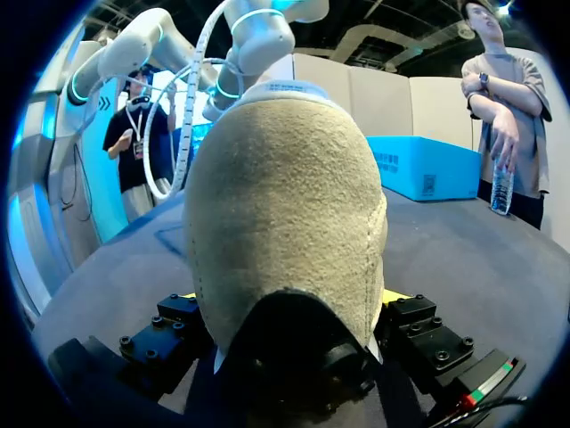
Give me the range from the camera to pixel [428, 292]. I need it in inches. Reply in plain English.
From where the picture was taken, pixel [428, 292] is about 4.8 in away.

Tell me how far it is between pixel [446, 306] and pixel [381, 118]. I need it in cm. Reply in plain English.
Measured point to point, pixel [446, 306] and pixel [381, 118] are 226.9 cm apart.

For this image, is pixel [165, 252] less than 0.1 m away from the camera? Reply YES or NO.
NO.

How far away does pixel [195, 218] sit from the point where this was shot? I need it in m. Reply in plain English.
Relative to the camera, pixel [195, 218] sits at a depth of 0.058 m.

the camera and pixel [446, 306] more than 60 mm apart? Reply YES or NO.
YES.

